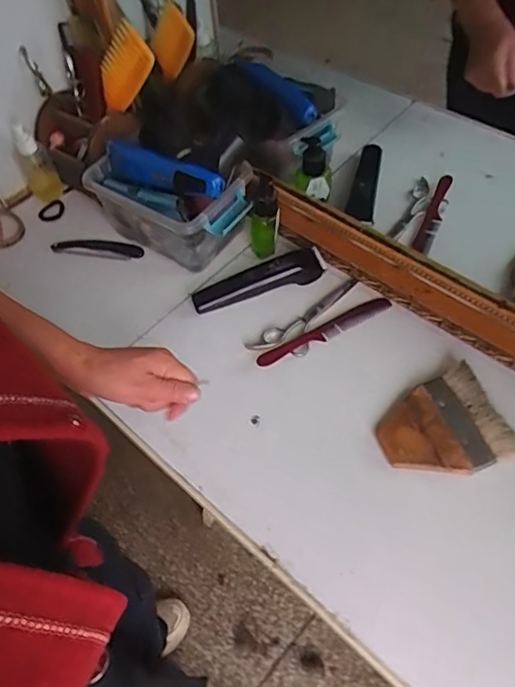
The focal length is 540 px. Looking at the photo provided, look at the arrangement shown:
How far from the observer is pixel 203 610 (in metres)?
1.164

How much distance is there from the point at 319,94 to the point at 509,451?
0.541m

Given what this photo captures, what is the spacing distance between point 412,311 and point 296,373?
16.5 cm

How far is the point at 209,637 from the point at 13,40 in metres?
1.128

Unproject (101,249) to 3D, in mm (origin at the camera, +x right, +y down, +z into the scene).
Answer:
(-220, -132, 763)

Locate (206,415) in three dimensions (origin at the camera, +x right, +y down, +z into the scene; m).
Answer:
(-0.057, 0.080, 0.605)

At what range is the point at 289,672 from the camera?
1087mm

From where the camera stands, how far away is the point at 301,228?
2.348 feet

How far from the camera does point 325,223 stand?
690mm

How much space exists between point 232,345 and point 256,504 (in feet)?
0.652

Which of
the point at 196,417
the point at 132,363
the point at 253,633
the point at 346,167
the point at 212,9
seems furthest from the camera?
the point at 253,633

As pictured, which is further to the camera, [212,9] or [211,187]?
[212,9]

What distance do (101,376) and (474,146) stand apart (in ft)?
2.231

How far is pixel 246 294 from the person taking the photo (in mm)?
678

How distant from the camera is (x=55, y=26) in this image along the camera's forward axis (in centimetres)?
74.9

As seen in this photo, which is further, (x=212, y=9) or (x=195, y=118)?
(x=212, y=9)

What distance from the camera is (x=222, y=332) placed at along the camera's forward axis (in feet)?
2.196

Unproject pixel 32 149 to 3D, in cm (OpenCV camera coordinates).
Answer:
(-32.2, -27.7, 77.6)

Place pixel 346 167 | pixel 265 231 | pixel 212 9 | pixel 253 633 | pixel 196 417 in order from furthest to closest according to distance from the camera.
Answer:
pixel 253 633
pixel 212 9
pixel 346 167
pixel 265 231
pixel 196 417

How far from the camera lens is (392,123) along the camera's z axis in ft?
2.966

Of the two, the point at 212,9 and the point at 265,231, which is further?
the point at 212,9

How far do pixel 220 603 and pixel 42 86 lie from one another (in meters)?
1.037

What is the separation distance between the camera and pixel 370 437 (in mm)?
577
